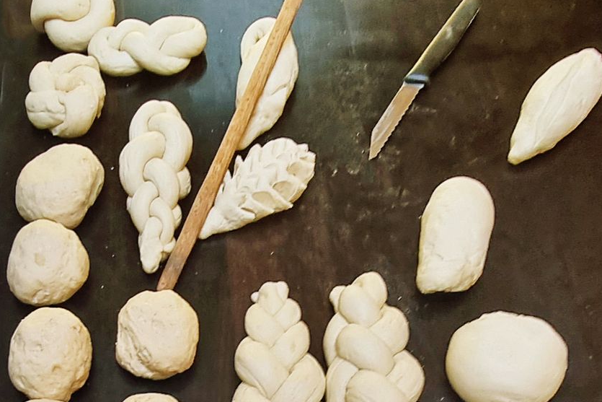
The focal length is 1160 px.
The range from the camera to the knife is 1.24 meters.
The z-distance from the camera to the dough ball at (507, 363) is 1.05 meters.
